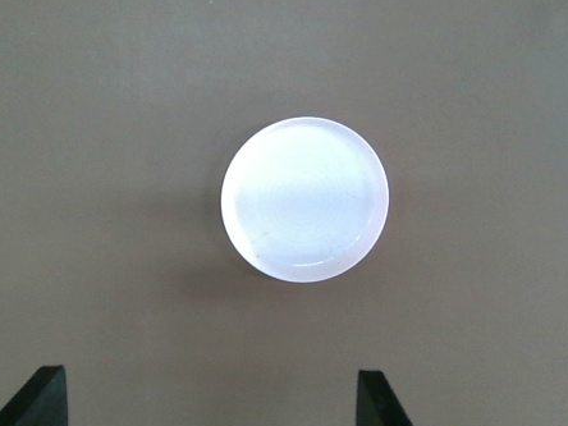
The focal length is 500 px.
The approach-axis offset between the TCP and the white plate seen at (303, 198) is 401 mm.
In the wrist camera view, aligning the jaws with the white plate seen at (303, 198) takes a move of 77 mm right and 17 mm up.
